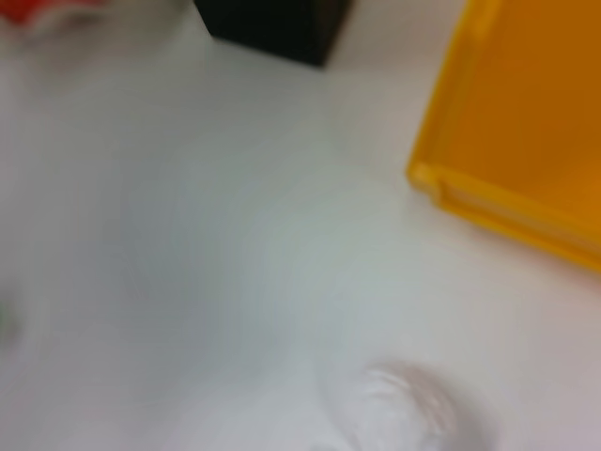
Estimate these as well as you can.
Find the depth of point (205, 118). Use cm. -> 32.9 cm.
Tell me how far into the scene point (560, 153) sits, measured from the camera. Use cm. -> 29.6 cm.
Need to know if point (186, 94) is further from the camera than point (491, 286). -> Yes.
Report the depth value at point (318, 329). Use cm. -> 29.2 cm.
Please report the distance between the lens and point (172, 159). Use cm. -> 32.5 cm.
how far between point (491, 286) and point (172, 159)
Use cm. -> 18.6 cm.
